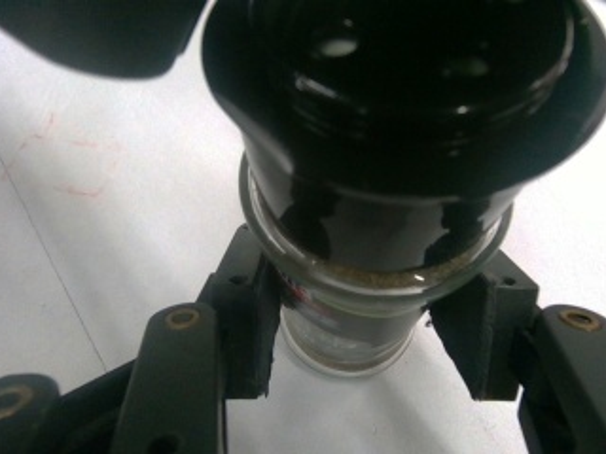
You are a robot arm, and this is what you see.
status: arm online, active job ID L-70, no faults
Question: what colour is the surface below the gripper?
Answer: White

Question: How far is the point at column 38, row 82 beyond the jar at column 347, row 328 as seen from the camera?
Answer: 122 mm

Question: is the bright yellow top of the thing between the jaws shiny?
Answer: It's shiny, but the top is black, not yellow.

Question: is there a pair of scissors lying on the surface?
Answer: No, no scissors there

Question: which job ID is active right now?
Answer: L-70

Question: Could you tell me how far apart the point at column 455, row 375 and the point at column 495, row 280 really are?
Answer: 64 mm

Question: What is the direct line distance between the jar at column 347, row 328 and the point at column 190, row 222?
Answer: 98 mm

